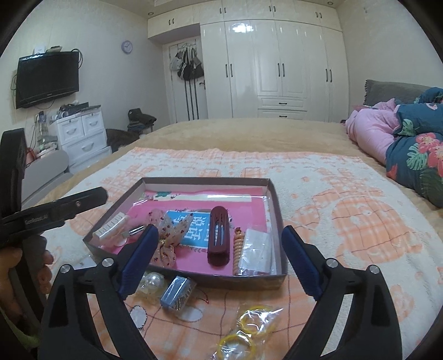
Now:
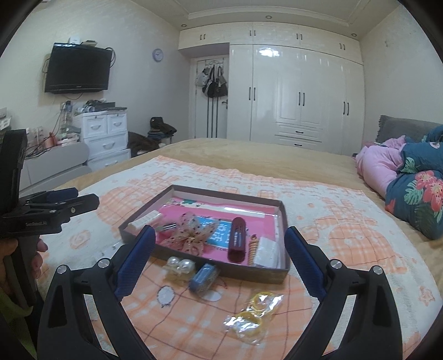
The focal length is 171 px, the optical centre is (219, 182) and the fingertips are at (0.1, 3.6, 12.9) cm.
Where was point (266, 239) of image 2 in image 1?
[254, 232]
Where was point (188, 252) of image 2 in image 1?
[157, 262]
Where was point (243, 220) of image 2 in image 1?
[224, 208]
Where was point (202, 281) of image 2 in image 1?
[172, 301]
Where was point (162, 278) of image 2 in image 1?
[132, 295]
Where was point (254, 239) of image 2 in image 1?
[238, 234]
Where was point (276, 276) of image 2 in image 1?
[270, 283]
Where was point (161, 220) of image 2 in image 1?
[127, 223]
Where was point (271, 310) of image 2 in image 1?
[266, 330]
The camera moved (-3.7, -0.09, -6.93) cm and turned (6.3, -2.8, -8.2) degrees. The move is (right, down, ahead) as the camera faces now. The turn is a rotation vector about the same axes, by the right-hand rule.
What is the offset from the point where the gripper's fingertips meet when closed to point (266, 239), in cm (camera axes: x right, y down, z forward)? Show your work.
In image 1: (254, 232)
Lens distortion: too large to triangulate
Estimated depth ≈ 29.4 cm
Right of the camera ≈ 8.7 cm
Down from the camera ≈ 10.6 cm
Offset = (right, down, depth) − fingertips = (8.7, 10.6, 29.4) − (0.1, 3.6, 12.9) = (8.6, 7.0, 16.5) cm
Between the fingers? no
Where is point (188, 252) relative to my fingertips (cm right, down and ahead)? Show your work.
In image 1: (157, 262)
Lens distortion: too large to triangulate
Estimated depth ≈ 25.6 cm
Right of the camera ≈ -5.1 cm
Down from the camera ≈ 11.4 cm
Offset = (right, down, depth) − fingertips = (-5.1, 11.4, 25.6) − (0.1, 3.6, 12.9) = (-5.2, 7.8, 12.7) cm
Between the fingers? no
